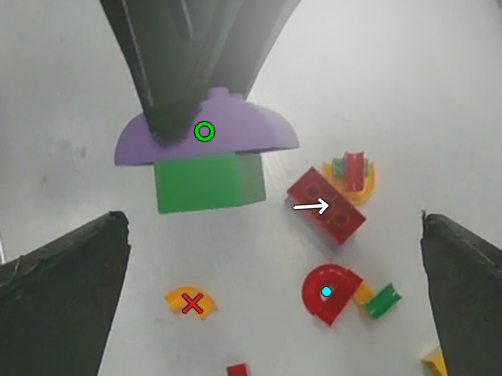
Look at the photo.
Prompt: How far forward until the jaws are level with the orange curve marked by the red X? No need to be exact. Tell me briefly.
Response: 12 cm or so.

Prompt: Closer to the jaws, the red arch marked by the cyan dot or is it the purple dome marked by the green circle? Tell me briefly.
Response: It would be the purple dome.

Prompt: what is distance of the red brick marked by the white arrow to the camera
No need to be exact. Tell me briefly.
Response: I'd say 46 cm.

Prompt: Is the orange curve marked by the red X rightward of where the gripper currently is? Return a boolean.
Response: False

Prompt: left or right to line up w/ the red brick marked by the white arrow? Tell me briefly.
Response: Hmm, right.

